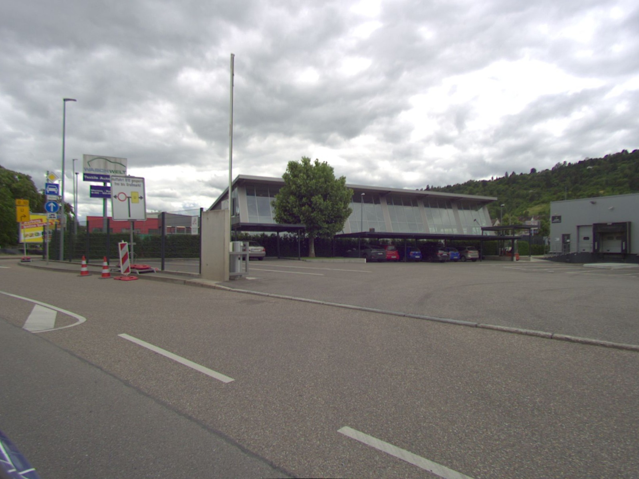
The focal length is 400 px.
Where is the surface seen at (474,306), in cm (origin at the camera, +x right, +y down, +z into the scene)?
(303, 127, 787)

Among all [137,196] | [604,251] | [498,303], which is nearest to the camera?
[498,303]

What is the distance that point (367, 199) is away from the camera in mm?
59817

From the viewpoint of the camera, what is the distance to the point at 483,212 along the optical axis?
70764 mm

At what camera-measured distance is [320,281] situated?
1259 centimetres

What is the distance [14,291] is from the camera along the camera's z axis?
11701 millimetres

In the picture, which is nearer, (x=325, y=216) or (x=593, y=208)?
(x=325, y=216)

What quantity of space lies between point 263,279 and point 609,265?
38.0 meters

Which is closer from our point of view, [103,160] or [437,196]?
[103,160]

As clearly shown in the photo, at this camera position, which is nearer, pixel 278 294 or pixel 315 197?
pixel 278 294

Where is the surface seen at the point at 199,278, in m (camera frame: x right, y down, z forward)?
(-3.76, 1.21, 12.45)

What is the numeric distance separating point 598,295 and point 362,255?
81.5ft

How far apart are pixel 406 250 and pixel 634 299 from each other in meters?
28.1

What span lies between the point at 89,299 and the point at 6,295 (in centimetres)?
306

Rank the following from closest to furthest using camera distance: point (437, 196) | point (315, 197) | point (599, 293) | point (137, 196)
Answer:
1. point (599, 293)
2. point (137, 196)
3. point (315, 197)
4. point (437, 196)

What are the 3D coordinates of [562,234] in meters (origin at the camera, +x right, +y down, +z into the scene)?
(29.12, -0.55, 48.52)

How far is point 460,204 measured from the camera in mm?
68604

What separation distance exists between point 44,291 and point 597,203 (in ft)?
169

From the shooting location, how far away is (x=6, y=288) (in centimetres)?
1233

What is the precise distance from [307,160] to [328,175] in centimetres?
246

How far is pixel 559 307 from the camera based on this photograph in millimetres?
7606

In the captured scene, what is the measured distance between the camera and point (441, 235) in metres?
36.9

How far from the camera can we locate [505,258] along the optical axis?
44.6 m
